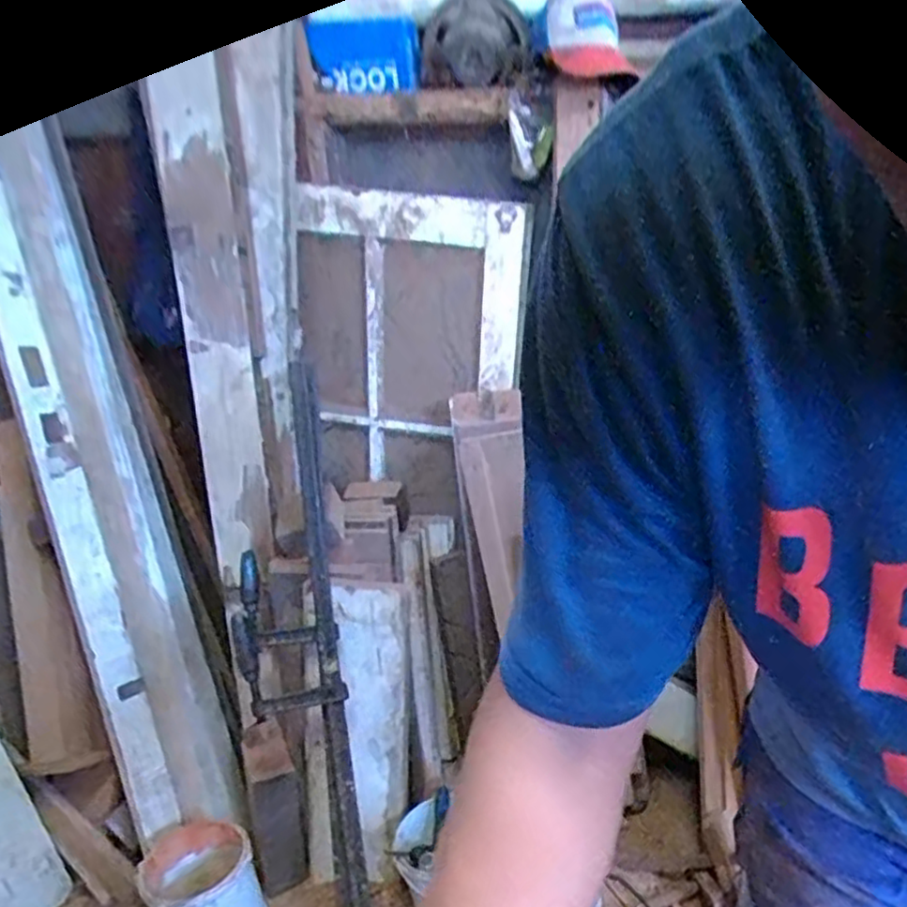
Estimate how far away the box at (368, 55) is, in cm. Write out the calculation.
Edges: (309, 54), (419, 54)
Real size ≈ 20.2 cm
Size in the image = 419 − 309 = 110 px
Focal length ≈ 710 px
Depth = focal length × real size / size in the image = 710 × 20.2 / 110 = 130.4 cm
